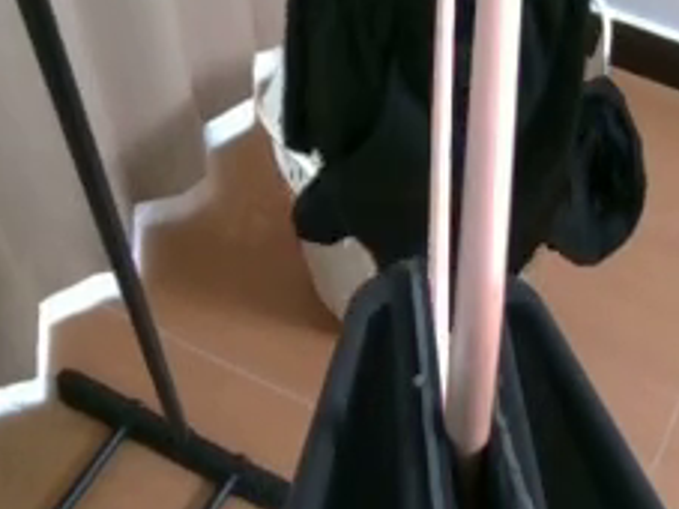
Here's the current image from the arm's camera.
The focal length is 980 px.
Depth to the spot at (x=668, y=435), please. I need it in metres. Approximately 1.266 metres
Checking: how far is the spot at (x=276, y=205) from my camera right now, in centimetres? Approximately 159.2 centimetres
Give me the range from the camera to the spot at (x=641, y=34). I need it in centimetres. Approximately 167.9 centimetres
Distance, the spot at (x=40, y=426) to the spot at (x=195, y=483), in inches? Approximately 9.7 inches
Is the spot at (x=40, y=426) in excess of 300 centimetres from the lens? No
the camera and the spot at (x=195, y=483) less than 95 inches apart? Yes
